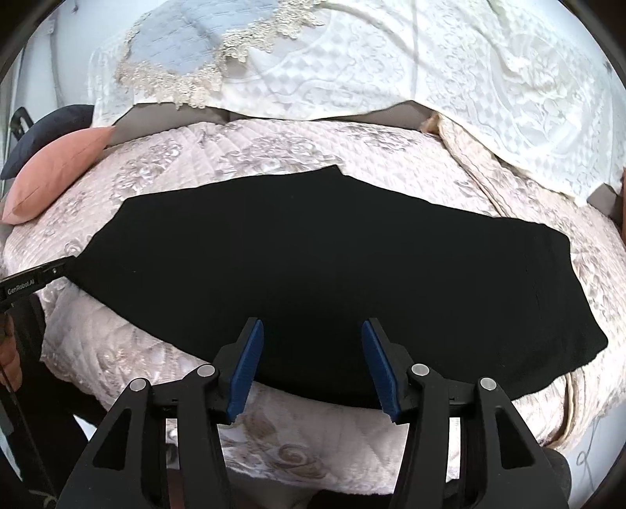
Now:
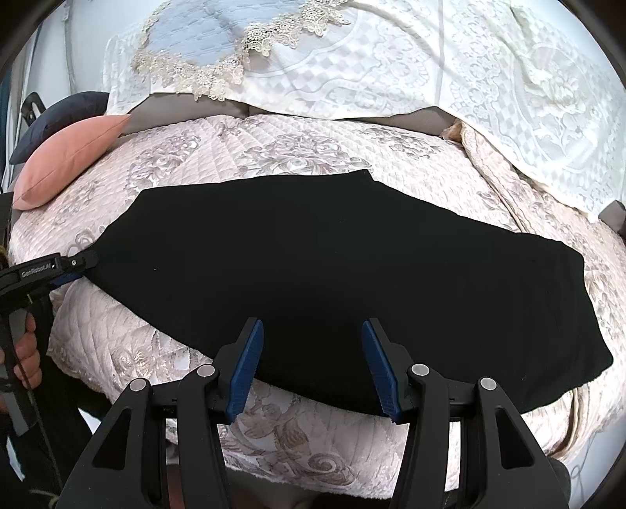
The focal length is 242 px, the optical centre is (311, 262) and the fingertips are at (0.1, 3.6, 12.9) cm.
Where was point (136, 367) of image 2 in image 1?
[118, 364]
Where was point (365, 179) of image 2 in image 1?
[335, 174]
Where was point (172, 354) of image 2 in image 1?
[149, 349]
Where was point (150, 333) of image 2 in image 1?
[129, 331]
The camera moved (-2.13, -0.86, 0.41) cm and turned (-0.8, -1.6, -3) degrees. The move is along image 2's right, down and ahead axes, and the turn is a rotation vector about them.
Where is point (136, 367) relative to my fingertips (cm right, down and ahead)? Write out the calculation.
In image 1: (118, 364)
Lens distortion: significant, but it mostly cancels in the depth
Without the rotation = (118, 364) rotated by (0.8, 1.6, 3) degrees = (125, 348)
Disparity in y = 348 - 367 = -19 px
Pixels from centre = 348 - 262 = 86 px
Depth = (focal length * move down - pixels from centre * move ahead) / disparity = (242 * (-0.86) - 86 * 0.41) / (-19) = (-208.12 - 35.26) / (-19) = -243.38 / (-19) = 12.8 cm
Right of the camera: about -12.6 cm
Down from the camera: about 7.6 cm
From the fingertips = (right, down, depth) - fingertips = (-12.6, 7.6, 12.8) - (0.1, 3.6, 12.9) = (-12.7, 4.0, -0.1) cm
If I closed now, would that point be between the fingertips? no
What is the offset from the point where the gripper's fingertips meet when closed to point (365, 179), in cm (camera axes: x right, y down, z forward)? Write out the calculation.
In image 1: (335, 174)
Lens distortion: too large to triangulate
Estimated depth: about 25.7 cm
Right of the camera: about 6.1 cm
Down from the camera: about -9.3 cm
From the fingertips = (right, down, depth) - fingertips = (6.1, -9.3, 25.7) - (0.1, 3.6, 12.9) = (6.0, -12.9, 12.8) cm
If I closed now, would that point be between the fingertips? no
